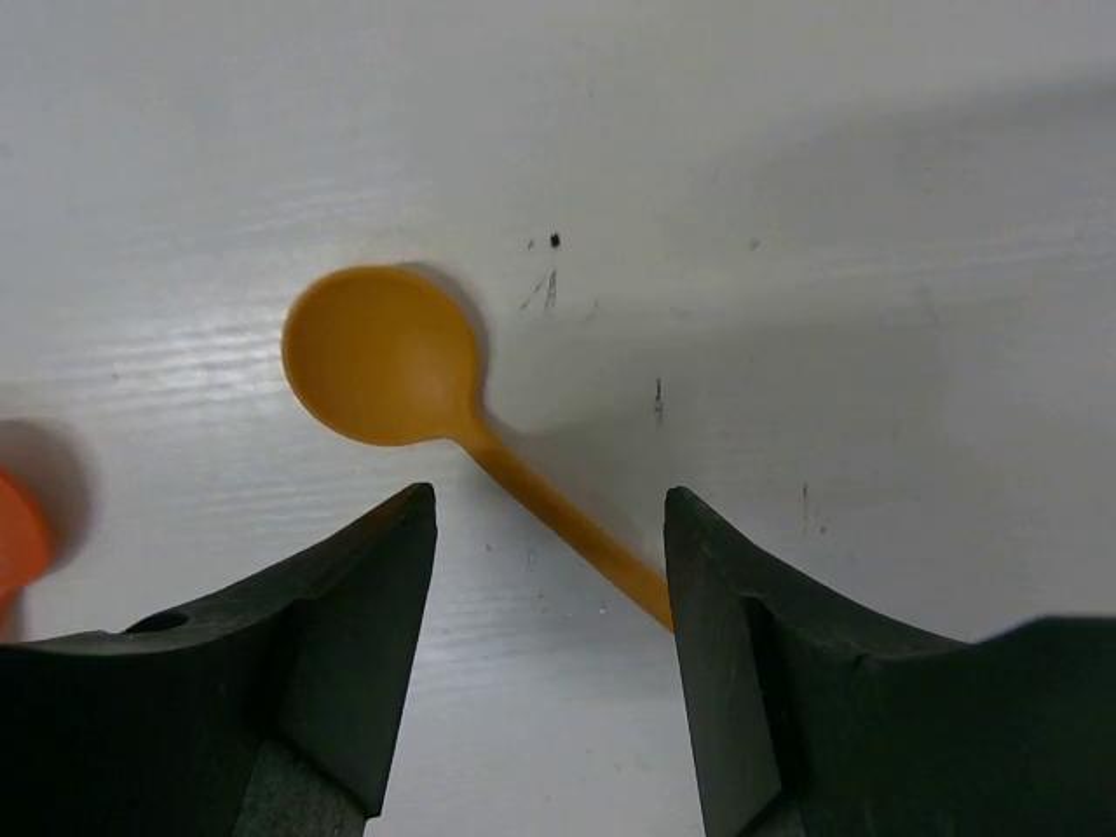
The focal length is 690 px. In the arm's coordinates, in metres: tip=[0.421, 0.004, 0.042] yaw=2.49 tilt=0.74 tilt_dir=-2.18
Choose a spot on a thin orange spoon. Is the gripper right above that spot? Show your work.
Thin orange spoon: at (381, 358)
Going straight down, the gripper lands at: (554, 478)
Offset right in the picture ≈ -0.039 m
Offset up in the picture ≈ 0.031 m
Picture right, in the arm's axes = (cos(yaw), sin(yaw)) = (cos(2.49), sin(2.49)) = (-0.795, 0.606)
Picture up, in the arm's axes = (-sin(yaw), cos(yaw)) = (-0.606, -0.795)
Move = offset right × picture right + offset up × picture up = -0.039 × (-0.795, 0.606) + 0.031 × (-0.606, -0.795) = (0.012, -0.048) m
Target = tip + move = (0.421, 0.004) + (0.012, -0.048) = (0.433, -0.044) m
Length of the move = √(0.012² + (-0.048)²) = 0.049 m
Lined up (within 0.02 m)? 0.049 ≥ 0.02, so no
